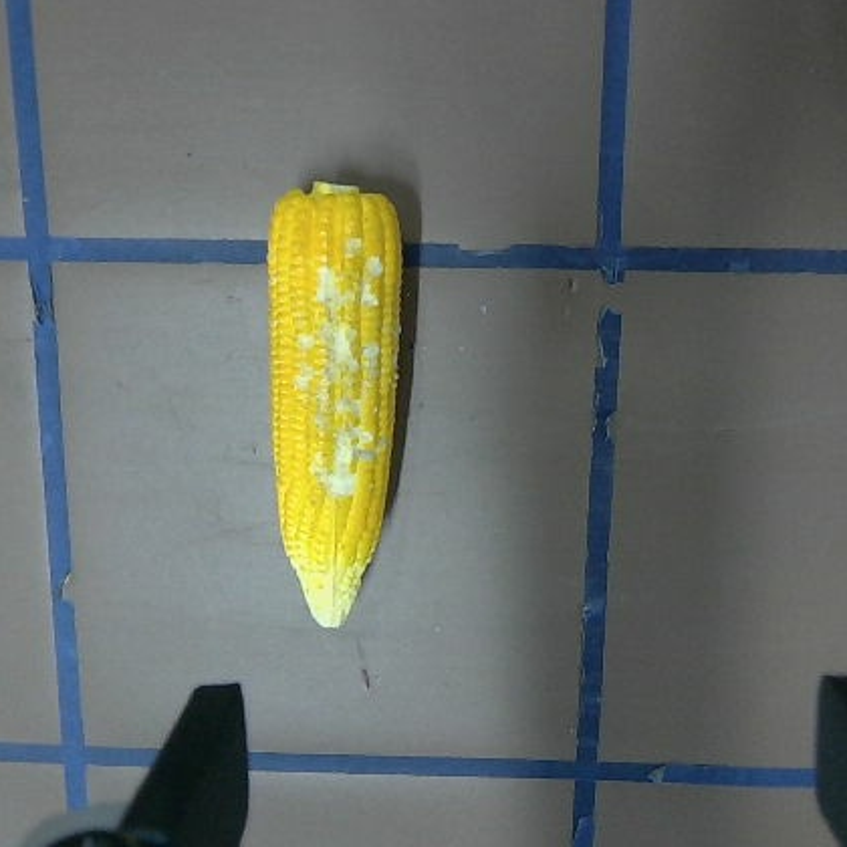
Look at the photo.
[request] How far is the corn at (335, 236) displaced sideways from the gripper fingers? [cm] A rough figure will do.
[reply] 6 to the left
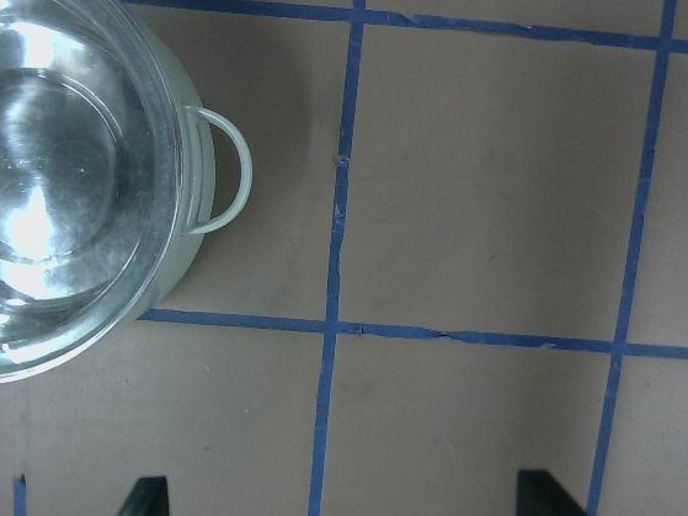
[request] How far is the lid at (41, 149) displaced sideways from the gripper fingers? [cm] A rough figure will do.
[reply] 19 to the left
